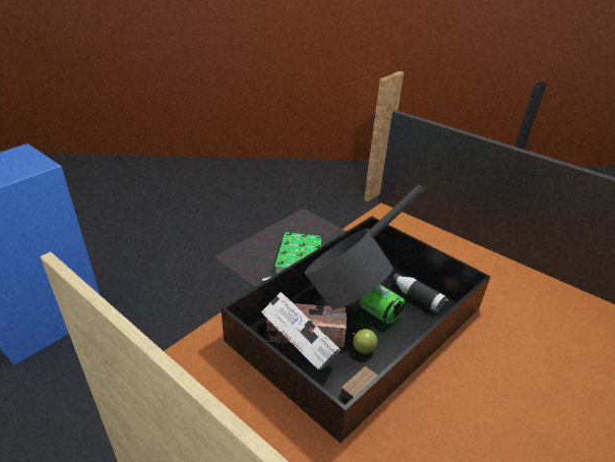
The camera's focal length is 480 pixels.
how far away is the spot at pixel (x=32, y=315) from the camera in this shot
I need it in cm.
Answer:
201.2 cm
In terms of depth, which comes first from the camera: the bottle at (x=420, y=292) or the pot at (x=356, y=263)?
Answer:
the pot
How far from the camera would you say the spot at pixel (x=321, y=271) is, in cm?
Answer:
118.6 cm
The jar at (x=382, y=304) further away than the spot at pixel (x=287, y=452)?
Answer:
yes
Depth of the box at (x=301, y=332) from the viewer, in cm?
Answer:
112.2 cm
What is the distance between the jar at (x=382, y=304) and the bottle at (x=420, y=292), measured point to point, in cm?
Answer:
14.4 cm
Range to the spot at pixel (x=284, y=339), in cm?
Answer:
123.3 cm
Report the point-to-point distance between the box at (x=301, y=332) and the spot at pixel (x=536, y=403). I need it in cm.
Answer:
56.8 cm
